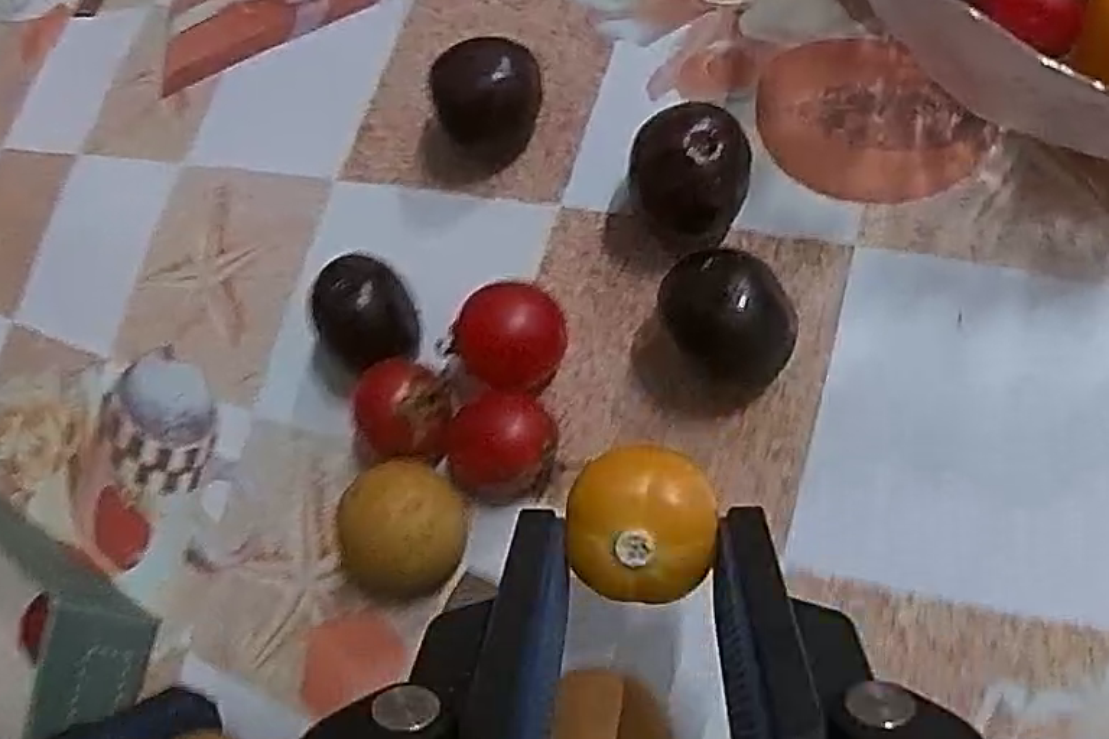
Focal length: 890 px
Measured across, the red tomato at pixel (509, 337) comes to 0.9 inches.
The width of the yellow cherry tomato at pixel (644, 518) is 0.8 inches.
